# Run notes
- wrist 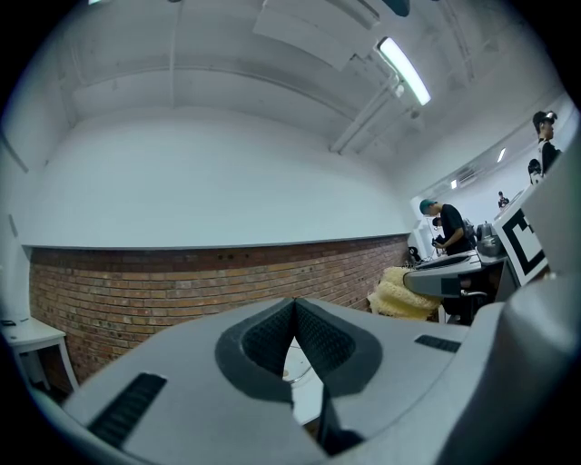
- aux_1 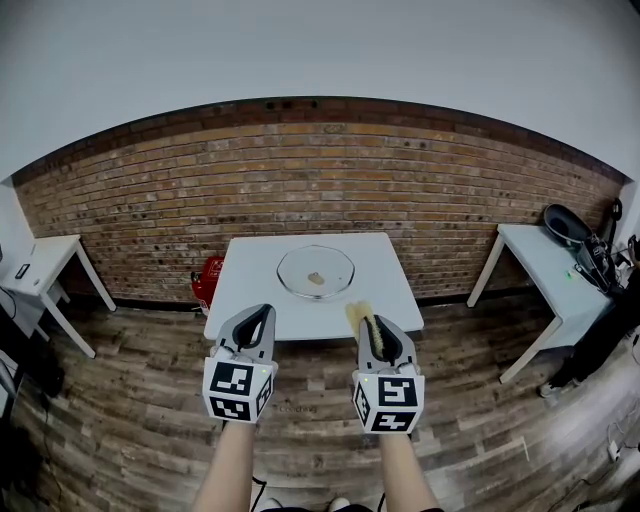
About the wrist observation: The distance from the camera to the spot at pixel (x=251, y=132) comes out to 126 cm.
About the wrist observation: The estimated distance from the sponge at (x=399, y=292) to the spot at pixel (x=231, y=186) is 109 cm.
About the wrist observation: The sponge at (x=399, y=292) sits 15 cm from the camera.
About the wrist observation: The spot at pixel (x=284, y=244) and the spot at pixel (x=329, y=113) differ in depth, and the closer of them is the spot at pixel (x=284, y=244).
